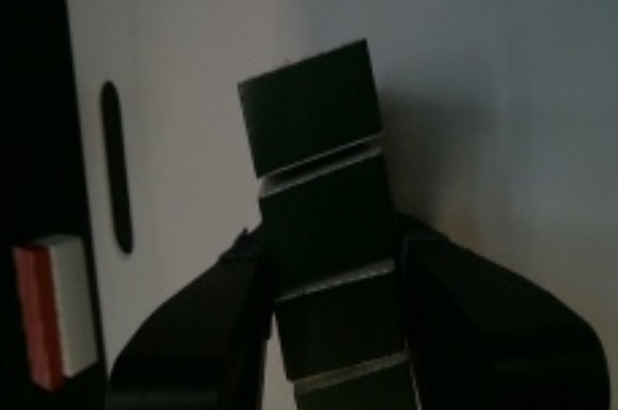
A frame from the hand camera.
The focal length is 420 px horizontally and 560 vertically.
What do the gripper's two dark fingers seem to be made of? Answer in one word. Plastic
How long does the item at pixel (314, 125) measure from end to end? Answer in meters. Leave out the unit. 0.035
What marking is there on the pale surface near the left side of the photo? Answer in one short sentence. There is a long, narrow dark slot with rounded ends.
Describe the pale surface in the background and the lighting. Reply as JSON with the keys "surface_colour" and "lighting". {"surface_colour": "whitish grey", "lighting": "dim"}
